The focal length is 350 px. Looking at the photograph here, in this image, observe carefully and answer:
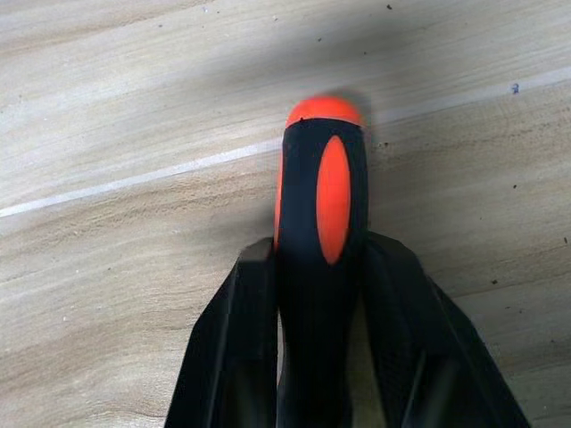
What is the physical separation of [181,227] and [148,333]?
0.035 metres

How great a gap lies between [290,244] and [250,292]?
20 millimetres

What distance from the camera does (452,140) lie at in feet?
0.346

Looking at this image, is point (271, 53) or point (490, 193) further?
point (271, 53)

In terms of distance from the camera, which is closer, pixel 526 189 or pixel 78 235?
pixel 526 189

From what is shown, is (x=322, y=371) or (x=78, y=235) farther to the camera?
(x=78, y=235)

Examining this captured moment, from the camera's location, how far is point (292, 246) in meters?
0.087

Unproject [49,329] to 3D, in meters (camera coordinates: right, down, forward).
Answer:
(-0.078, 0.039, 0.116)

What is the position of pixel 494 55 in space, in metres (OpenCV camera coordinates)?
(0.066, -0.050, 0.109)

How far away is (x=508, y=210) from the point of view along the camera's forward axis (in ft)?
0.326

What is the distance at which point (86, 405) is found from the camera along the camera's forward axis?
0.363ft

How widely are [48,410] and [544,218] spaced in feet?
0.532

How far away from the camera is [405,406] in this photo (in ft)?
0.212

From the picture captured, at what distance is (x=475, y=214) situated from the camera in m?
0.100

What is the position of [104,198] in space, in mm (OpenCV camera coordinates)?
(-62, -5, 122)

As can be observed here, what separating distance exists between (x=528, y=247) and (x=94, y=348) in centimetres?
13.6

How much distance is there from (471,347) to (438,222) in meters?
0.045

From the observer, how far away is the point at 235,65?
0.123 meters

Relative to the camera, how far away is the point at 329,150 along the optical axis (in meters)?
0.087

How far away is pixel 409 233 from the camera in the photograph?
10.2 centimetres

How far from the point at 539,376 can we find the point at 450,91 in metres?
0.085
